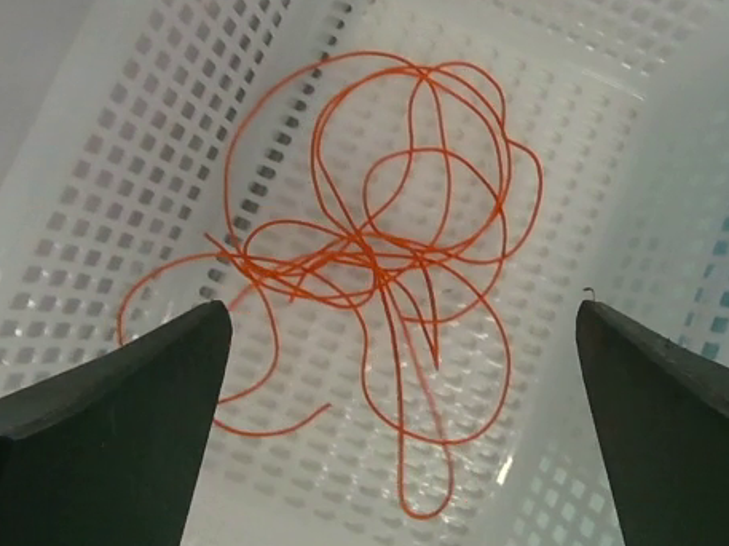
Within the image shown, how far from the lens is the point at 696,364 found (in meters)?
0.10

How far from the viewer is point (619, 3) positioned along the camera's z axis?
0.28m

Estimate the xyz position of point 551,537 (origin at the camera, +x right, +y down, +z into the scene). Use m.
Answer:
(0.082, 0.116, 0.273)

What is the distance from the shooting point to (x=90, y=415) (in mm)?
91

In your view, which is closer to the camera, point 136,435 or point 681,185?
point 136,435

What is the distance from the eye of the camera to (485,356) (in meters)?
0.32

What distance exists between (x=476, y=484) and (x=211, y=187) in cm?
19.7

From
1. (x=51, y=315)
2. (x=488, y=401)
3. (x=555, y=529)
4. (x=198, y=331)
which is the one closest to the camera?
(x=198, y=331)

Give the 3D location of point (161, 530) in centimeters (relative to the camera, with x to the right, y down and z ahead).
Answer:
(-3.6, 4.6, 11.7)

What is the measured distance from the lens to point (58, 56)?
0.33m

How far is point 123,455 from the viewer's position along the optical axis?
0.10 meters

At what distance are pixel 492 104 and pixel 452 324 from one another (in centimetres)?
11.7

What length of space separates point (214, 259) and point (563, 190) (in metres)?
0.18

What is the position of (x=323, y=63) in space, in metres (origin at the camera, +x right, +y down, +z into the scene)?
(-0.021, -0.109, 0.323)

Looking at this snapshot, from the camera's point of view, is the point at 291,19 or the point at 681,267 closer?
the point at 681,267

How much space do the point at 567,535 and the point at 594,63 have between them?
0.753 ft

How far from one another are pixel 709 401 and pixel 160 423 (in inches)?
3.55

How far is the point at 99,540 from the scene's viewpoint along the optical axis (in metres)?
0.10

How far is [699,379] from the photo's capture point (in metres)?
0.09

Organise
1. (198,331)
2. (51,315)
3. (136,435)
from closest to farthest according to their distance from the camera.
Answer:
1. (136,435)
2. (198,331)
3. (51,315)

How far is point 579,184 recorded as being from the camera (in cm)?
31.7

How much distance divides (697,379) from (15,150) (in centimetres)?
34.2
